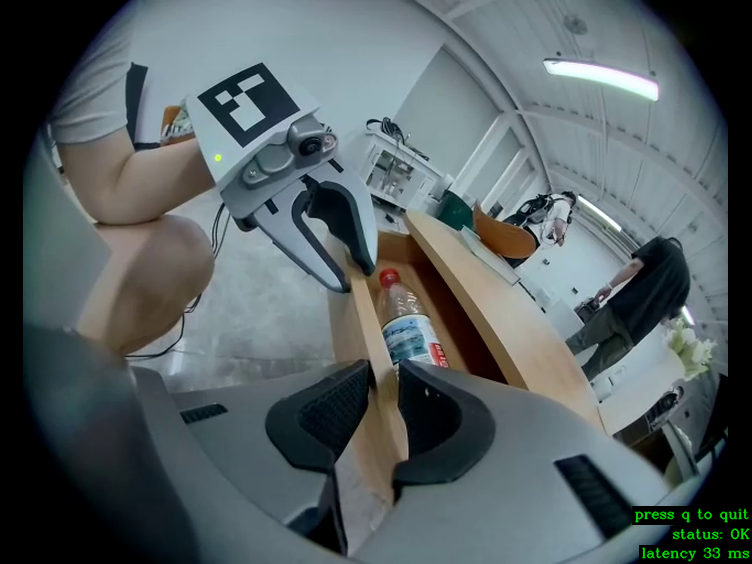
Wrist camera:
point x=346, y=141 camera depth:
5.6 feet.
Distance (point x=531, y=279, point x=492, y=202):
8.3 feet.
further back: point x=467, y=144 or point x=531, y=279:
Point x=531, y=279.
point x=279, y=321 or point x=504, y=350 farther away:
Point x=279, y=321.
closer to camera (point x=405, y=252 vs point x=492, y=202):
Point x=405, y=252.
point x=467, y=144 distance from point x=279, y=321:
11.4 feet.
